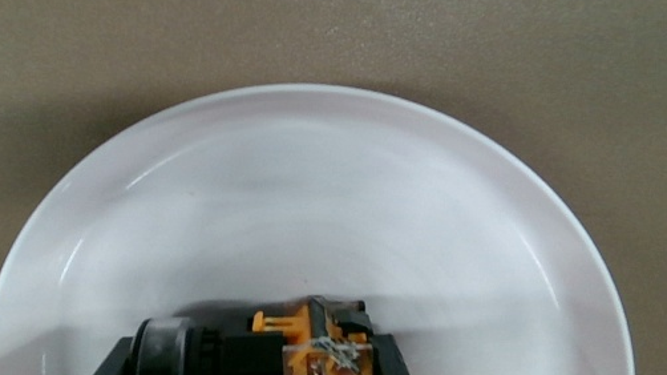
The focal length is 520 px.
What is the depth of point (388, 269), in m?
0.154
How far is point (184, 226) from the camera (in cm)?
15.2
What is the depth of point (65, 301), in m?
0.155
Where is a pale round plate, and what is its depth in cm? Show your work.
Pixel: (262, 193)
Edges: (10, 252), (613, 284)
Apparent span = √((613 - 10)² + (284 - 252)²) = 604 px
Real span ≈ 16.3 cm
Distance = focal length · real span / apparent span = 520 · 16.3 / 604 = 14.0 cm
